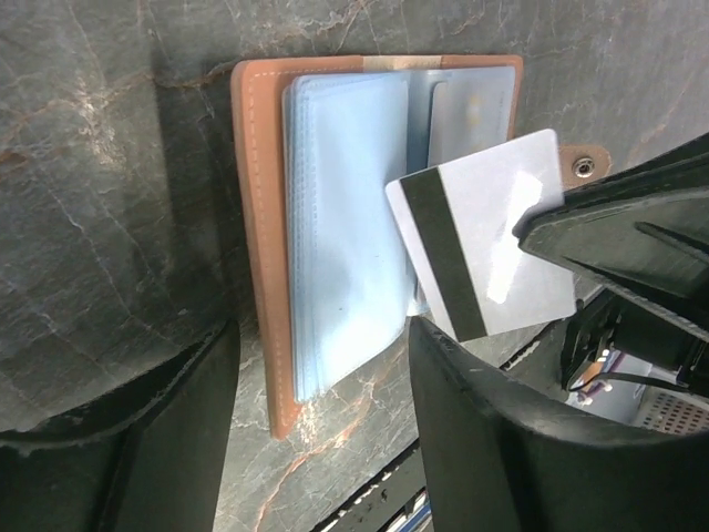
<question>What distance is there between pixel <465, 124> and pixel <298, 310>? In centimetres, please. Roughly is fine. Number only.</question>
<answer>10</answer>
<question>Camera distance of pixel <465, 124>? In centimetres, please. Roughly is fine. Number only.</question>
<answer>19</answer>
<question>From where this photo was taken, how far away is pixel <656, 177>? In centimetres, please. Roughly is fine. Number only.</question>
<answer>16</answer>
